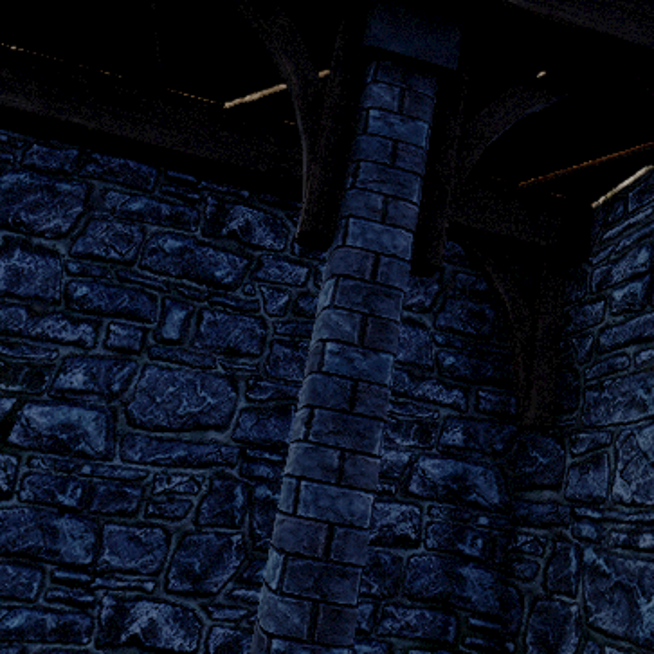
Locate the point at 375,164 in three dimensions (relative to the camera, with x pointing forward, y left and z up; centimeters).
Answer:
(283, -23, 78)

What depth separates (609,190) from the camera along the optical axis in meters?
5.25

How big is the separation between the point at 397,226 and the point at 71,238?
365cm

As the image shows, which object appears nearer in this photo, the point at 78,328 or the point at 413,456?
the point at 78,328

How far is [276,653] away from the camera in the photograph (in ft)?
7.26

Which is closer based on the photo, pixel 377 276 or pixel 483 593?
pixel 377 276

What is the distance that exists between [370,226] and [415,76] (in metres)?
0.89

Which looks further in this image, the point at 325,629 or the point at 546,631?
the point at 546,631

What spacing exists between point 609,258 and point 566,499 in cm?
207

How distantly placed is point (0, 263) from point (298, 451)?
3944 millimetres

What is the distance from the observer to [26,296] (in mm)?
5010

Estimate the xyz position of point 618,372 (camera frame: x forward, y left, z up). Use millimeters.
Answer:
(4568, -2261, -354)

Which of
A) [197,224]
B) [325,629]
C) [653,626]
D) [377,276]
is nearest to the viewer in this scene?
[325,629]

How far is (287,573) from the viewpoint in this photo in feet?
7.53

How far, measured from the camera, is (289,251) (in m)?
5.63

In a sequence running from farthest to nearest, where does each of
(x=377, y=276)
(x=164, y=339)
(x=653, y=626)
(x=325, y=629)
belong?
(x=164, y=339), (x=653, y=626), (x=377, y=276), (x=325, y=629)

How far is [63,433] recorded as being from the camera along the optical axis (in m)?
4.80

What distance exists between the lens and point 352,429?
2.48m

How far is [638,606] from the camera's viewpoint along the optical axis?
3818 mm

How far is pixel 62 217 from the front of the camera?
17.2 ft

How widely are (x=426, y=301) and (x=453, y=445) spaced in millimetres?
1425

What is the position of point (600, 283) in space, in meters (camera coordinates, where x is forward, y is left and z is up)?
(5.07, -2.35, 0.37)

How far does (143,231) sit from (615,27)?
401cm
